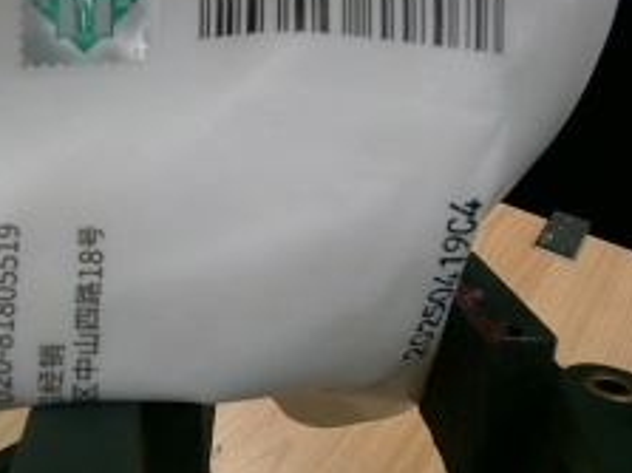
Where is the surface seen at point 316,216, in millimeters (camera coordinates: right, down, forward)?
(0, -2, 62)

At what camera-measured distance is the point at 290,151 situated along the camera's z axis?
0.204 ft

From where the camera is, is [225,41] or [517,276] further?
[517,276]

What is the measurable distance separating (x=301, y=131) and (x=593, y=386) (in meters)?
0.04

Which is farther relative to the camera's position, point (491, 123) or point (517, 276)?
point (517, 276)

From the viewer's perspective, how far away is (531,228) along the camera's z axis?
13.83 inches

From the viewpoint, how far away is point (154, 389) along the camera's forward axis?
6.2cm

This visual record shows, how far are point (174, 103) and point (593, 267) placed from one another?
1.024ft

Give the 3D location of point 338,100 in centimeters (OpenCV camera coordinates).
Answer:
(0.2, -1.4, 6.4)

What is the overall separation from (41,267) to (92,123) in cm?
1.5

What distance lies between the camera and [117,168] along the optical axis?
59 millimetres

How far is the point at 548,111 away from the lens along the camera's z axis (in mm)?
70

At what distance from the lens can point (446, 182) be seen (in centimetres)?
6.6

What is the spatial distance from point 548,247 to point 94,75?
312 mm

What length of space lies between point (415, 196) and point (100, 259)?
0.107 ft

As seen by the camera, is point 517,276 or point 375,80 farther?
point 517,276

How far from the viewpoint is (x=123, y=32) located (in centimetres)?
6.2

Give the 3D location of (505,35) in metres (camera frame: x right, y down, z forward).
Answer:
(0.020, -0.021, 0.067)

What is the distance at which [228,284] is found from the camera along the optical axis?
0.06 meters

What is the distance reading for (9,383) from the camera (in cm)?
5.8

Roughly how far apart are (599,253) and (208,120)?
323mm
